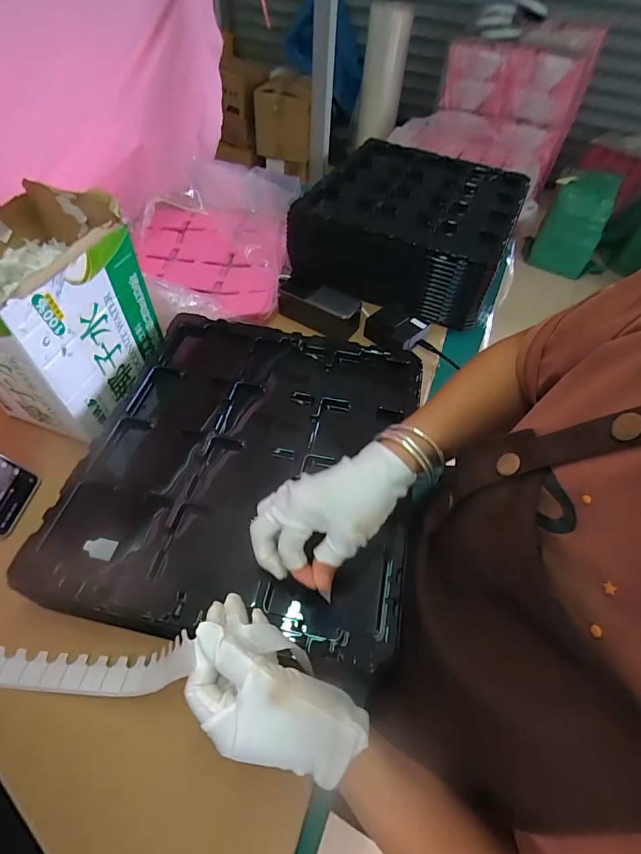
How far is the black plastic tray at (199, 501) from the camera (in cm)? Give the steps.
Edge pixels: (7, 567), (396, 636)
Real size ≈ 44.1 cm
Size in the image = √((396 − 7)² + (636 − 567)²) = 395 px
Focal length ≈ 420 px
Depth = focal length × real size / size in the image = 420 × 44.1 / 395 = 46.9 cm
